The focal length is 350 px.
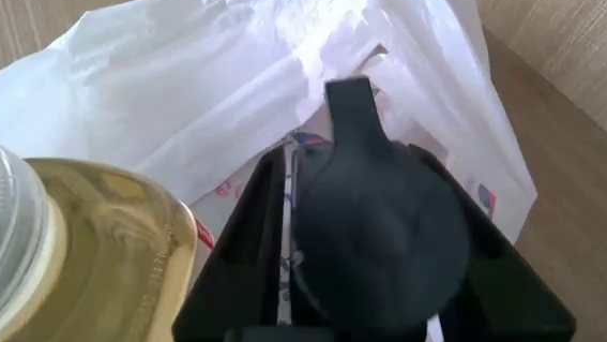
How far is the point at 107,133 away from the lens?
0.22 m

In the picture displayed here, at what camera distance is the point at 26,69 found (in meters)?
0.19

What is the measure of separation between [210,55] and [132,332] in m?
0.20

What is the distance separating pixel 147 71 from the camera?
0.23 meters

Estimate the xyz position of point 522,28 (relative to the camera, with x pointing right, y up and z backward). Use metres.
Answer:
(0.163, 0.106, -0.253)

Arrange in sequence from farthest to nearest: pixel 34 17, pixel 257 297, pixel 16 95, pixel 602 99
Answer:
pixel 34 17 → pixel 602 99 → pixel 16 95 → pixel 257 297

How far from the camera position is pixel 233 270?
80mm

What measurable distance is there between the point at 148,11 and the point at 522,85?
0.28m

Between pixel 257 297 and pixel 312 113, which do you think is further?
pixel 312 113

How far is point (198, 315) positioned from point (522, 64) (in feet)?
0.99

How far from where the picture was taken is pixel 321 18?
212mm

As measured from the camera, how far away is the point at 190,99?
238 millimetres

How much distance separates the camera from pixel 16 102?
185 mm

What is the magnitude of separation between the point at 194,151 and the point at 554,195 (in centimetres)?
24.2

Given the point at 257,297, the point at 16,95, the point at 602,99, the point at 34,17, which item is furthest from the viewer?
the point at 34,17

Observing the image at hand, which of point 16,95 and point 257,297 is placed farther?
point 16,95

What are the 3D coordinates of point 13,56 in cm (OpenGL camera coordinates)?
(-23.6, 9.3, -29.3)

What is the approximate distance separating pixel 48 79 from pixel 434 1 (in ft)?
0.68

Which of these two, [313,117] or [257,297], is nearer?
[257,297]

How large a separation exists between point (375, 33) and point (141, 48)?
150mm

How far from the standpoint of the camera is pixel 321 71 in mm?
227

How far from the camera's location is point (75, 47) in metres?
0.21

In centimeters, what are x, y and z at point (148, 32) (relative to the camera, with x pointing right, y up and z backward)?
(-10.2, 9.1, -23.4)
